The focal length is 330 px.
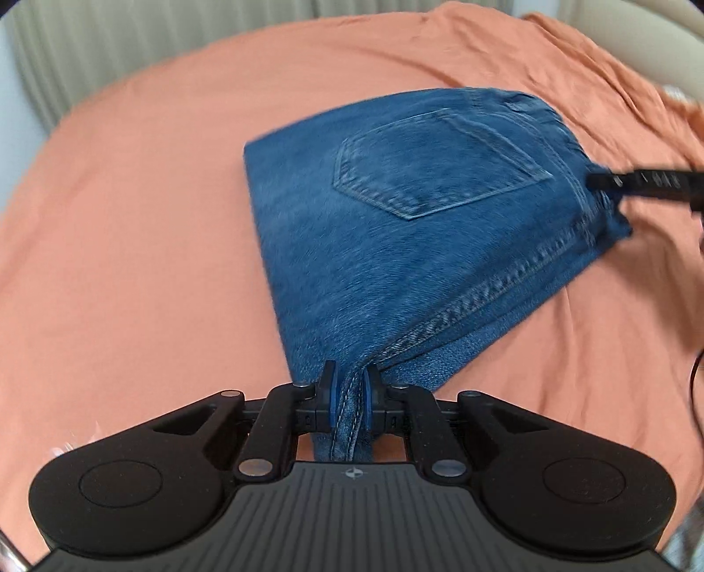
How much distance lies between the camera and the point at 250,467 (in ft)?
0.20

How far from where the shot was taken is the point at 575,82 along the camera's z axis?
446mm

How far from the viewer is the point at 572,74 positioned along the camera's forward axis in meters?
0.46

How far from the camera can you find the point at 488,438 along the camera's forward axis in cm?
7.1

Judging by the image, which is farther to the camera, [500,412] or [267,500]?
[500,412]

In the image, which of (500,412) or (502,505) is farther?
(500,412)

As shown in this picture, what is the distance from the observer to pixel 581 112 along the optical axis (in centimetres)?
38.9

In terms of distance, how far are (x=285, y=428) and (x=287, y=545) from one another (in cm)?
3.8

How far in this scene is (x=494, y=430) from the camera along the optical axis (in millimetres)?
73

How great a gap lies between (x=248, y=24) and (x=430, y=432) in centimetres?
164.4

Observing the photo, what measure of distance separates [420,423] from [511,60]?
2.329 feet

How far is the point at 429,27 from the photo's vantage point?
60.5 centimetres

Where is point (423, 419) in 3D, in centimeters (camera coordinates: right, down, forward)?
(1.8, 3.3, 8.4)

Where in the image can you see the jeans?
[396,246]

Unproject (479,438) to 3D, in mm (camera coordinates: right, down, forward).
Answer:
(33, 37, 76)

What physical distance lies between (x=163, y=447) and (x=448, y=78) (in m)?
0.56

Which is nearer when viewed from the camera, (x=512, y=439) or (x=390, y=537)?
(x=390, y=537)

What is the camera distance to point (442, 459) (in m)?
0.06
